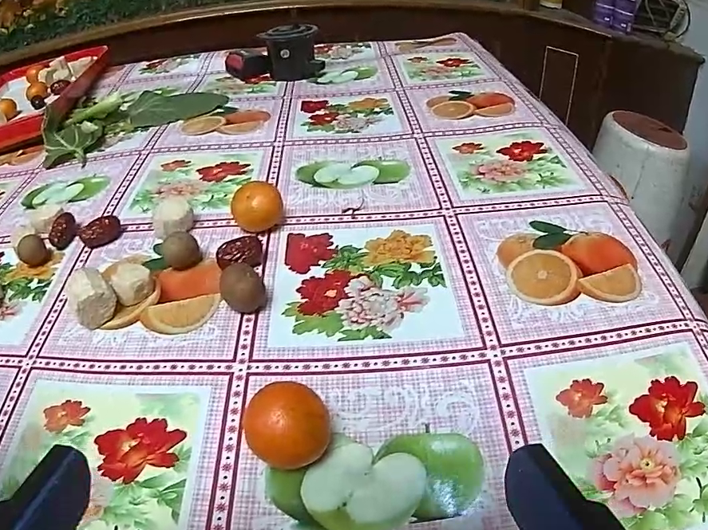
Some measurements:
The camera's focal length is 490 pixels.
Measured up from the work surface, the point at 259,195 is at 2.4 centimetres.
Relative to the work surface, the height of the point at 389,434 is 0.0 centimetres.
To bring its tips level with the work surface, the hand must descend 6.0 centimetres.
